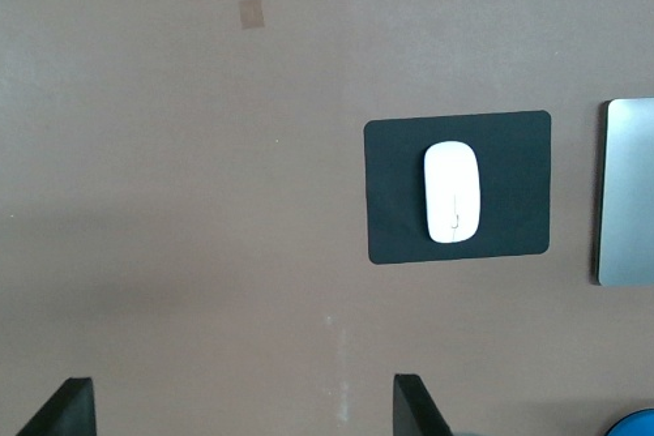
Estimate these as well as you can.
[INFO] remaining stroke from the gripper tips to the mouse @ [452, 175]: 15.2 inches
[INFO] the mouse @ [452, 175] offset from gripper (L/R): right: 7.8 inches
